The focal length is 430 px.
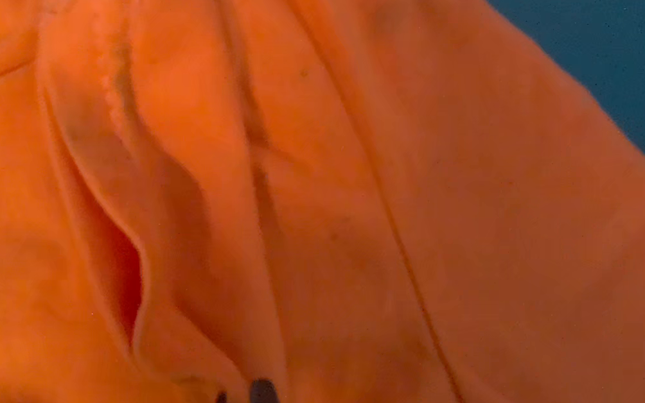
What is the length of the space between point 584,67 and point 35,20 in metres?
0.168

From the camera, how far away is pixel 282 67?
0.113 metres

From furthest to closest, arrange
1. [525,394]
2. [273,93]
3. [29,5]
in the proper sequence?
[525,394] > [273,93] > [29,5]

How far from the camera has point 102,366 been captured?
0.318 ft

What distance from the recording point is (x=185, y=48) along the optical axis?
3.84 inches

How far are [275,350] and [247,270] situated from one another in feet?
0.064

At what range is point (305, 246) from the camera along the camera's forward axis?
12.1 centimetres

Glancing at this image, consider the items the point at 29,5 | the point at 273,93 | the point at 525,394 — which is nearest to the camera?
the point at 29,5

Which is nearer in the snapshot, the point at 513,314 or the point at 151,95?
the point at 151,95

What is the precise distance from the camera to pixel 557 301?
0.499 feet

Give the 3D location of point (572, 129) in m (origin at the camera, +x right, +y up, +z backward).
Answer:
(0.075, 0.022, -0.153)

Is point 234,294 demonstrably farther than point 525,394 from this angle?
No

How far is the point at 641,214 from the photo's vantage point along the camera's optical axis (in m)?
0.163

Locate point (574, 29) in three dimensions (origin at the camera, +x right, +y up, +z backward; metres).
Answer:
(0.080, 0.054, -0.161)

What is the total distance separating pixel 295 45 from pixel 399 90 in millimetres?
34

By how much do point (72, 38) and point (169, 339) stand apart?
0.069m

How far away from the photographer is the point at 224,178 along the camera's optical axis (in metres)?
0.104

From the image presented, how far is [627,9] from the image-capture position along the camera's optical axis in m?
0.168

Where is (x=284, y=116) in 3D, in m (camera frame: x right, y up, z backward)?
(-0.011, 0.022, -0.115)

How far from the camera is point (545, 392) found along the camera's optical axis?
148 millimetres

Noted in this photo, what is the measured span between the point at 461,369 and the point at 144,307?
9.1 cm

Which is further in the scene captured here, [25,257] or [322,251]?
[322,251]
